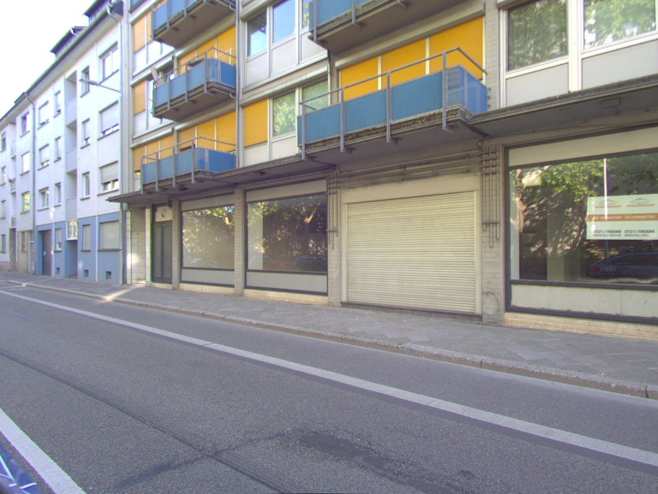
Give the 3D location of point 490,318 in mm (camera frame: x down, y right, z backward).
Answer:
(1331, 3100, -7962)

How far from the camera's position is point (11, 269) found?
1318 inches

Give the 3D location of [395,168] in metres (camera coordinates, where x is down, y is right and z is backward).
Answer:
(-1.76, 1.52, -9.48)

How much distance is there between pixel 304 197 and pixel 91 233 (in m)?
15.2

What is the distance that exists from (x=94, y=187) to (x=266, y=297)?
14.3m

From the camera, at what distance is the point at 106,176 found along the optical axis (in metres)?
20.2

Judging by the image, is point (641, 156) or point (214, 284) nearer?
point (641, 156)

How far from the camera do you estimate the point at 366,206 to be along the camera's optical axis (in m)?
10.0

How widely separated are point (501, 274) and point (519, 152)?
2.24m

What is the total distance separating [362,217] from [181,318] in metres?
5.11

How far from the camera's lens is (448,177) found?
8640 mm

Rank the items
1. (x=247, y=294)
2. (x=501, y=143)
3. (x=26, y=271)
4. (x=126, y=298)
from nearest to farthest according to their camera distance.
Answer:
(x=501, y=143)
(x=247, y=294)
(x=126, y=298)
(x=26, y=271)

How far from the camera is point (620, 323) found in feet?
22.1

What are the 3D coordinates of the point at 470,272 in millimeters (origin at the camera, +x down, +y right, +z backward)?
(501, 2862, -8352)

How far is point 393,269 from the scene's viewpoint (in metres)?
9.50

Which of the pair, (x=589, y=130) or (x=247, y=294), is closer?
(x=589, y=130)

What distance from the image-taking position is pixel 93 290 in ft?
57.0

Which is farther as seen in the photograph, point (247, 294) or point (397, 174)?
point (247, 294)

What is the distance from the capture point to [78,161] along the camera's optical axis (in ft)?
74.2

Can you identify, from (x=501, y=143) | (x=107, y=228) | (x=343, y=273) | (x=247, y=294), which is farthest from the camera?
(x=107, y=228)

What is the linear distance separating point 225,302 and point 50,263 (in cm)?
2192

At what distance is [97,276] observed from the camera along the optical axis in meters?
20.7

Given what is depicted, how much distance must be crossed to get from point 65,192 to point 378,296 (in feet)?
75.1
